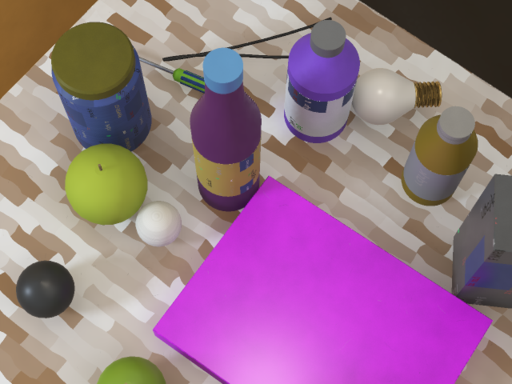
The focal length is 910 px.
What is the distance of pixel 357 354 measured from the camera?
2.638 ft

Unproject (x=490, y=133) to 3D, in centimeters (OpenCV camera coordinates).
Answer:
(23.4, -5.9, 91.3)

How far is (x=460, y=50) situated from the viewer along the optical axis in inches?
53.74

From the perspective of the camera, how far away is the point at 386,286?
2.713ft

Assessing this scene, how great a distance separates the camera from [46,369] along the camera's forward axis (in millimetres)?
822

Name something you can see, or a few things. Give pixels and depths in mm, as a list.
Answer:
- box (315, 306): 820 mm
- ball (45, 289): 798 mm

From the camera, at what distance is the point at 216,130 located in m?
0.733

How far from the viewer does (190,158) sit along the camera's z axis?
2.952ft

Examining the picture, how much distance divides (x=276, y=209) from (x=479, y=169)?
0.210 metres

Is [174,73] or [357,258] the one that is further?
[174,73]

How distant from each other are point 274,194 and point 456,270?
18.3cm

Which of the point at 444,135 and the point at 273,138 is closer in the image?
the point at 444,135

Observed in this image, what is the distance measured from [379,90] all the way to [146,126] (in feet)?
0.745

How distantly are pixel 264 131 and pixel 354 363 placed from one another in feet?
0.823

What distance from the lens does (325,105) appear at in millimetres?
830

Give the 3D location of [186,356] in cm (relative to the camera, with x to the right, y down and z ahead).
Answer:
(-6.3, 14.8, 81.9)

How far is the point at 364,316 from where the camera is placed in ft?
2.679
